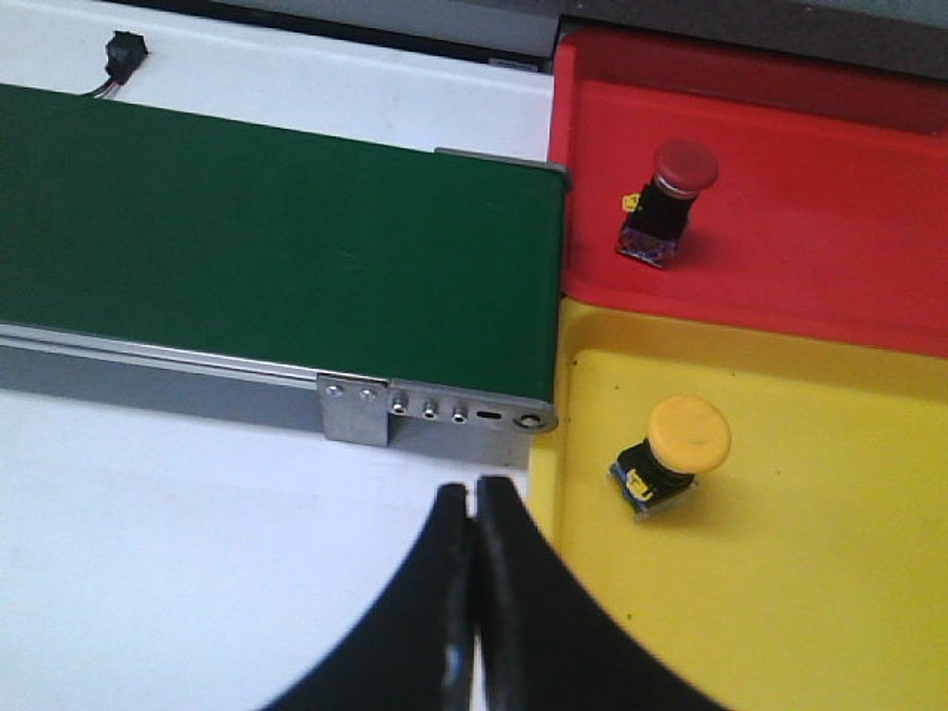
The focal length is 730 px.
Q: Ignore everything else; how wide is the yellow button seen at (689, 436)? Report lengths in cm.
A: About 3.6 centimetres.
Q: What does the red button seen at (686, 163) measure across? Report lengths in cm.
A: About 3.5 centimetres, judging by the image.
Q: How far into the scene is the yellow button seen at (689, 436), counting from the camera? Report lengths in cm.
A: 32.8 centimetres or so.
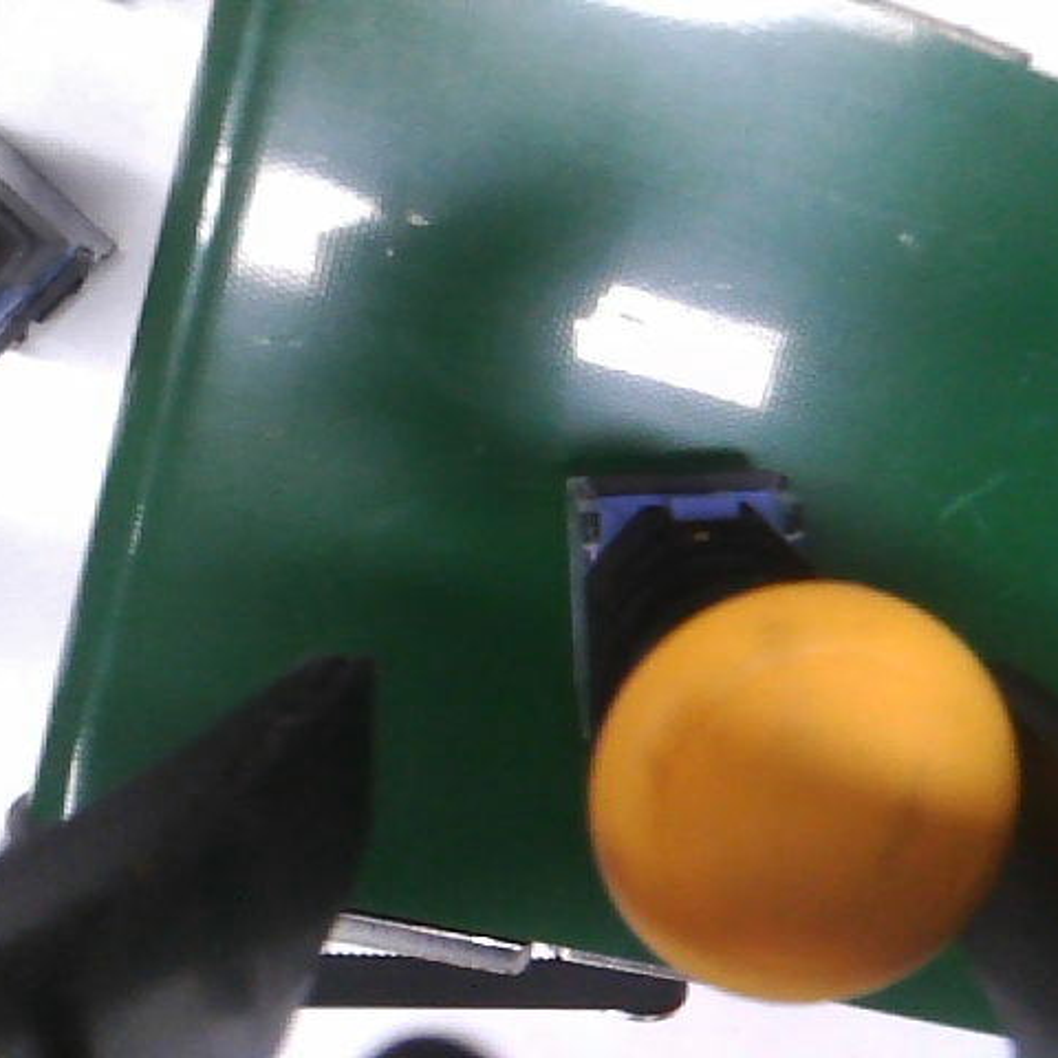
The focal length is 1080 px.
Q: How far into the scene is the yellow button, counting from the camera? Report lengths in cm.
A: 9.0 centimetres or so.
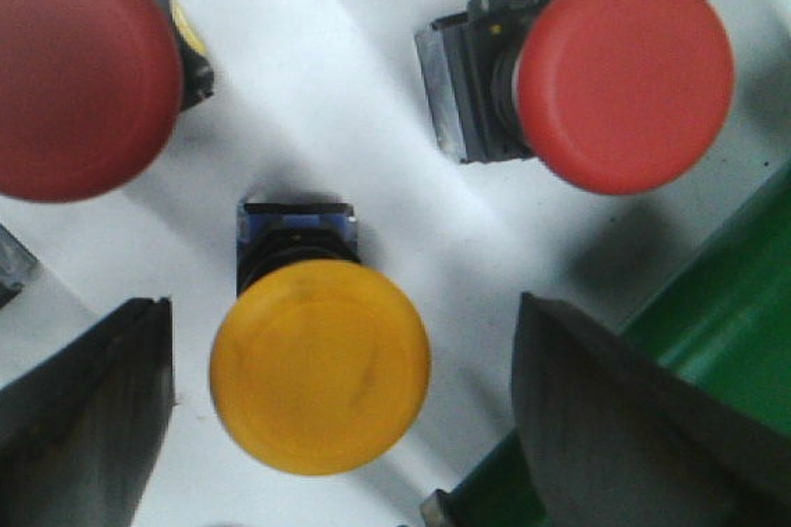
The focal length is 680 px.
Q: How far into the scene is the red button seen at (45, 74), counting from the camera? Report lengths in cm.
A: 10.0 centimetres or so.
